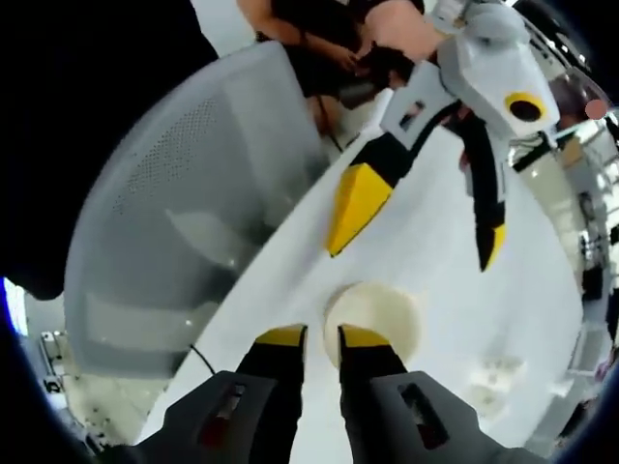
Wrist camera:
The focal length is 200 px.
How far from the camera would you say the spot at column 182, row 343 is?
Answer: approx. 0.215 m
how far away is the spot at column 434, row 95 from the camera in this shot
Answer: approx. 0.086 m
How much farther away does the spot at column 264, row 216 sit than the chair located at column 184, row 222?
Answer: approx. 0.086 m
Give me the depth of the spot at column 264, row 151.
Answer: approx. 0.230 m
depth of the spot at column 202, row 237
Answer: approx. 0.220 m
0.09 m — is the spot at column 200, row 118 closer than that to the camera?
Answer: nope
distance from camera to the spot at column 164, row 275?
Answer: approx. 0.192 m
